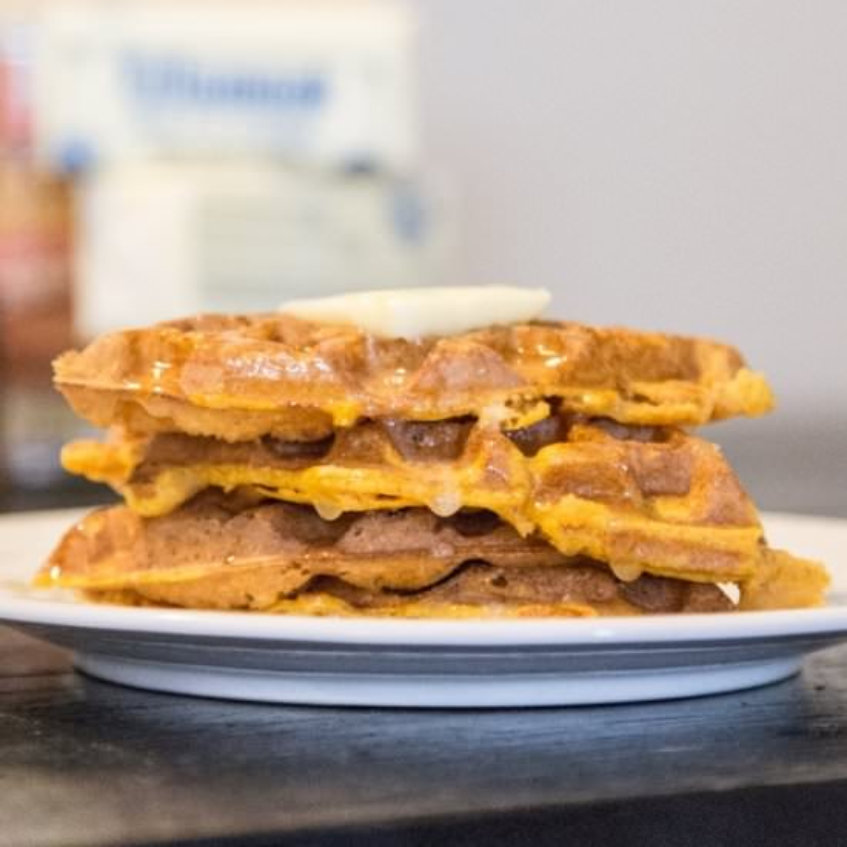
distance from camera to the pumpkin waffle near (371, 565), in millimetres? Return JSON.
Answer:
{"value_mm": 420}
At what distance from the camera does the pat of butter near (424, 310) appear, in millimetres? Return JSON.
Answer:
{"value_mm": 432}
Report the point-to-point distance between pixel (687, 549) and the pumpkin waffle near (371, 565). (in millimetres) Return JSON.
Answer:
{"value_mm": 46}
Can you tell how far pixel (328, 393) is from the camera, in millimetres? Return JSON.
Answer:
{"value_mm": 418}
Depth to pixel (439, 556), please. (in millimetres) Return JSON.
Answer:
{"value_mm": 420}
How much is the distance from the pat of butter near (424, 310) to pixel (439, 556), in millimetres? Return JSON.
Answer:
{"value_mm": 39}
